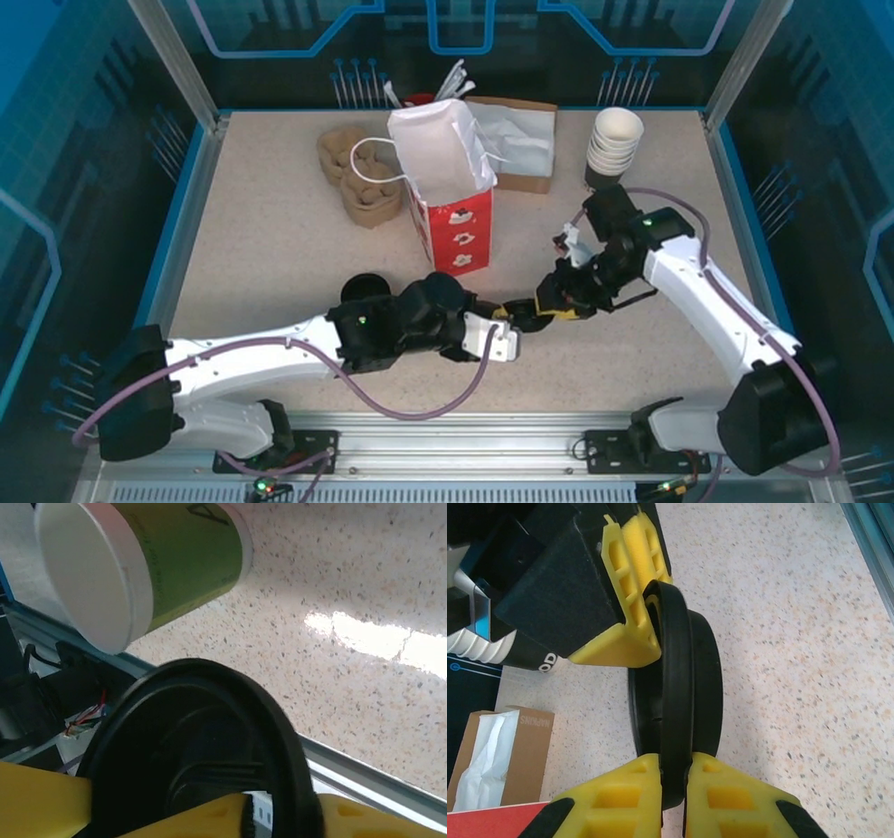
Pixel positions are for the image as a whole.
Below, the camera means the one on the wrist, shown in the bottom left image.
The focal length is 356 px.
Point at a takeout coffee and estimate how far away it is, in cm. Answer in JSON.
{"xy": [180, 553], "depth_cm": 19.5}
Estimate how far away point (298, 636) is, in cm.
25.8
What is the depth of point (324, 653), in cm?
25.0
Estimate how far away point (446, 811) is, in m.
0.242
